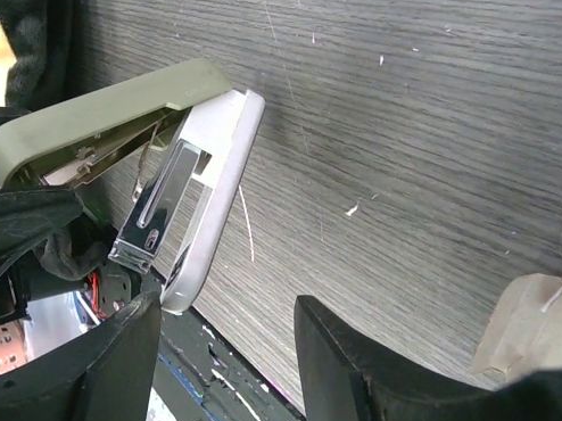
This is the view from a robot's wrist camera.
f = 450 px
How deep is the cream-green stapler relative to the fingertips, in the gripper's pointing direction in mm? Answer in JSON.
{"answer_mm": 73}
Can you see if the cream-green stapler is left of the fingertips? Answer in JSON.
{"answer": true}
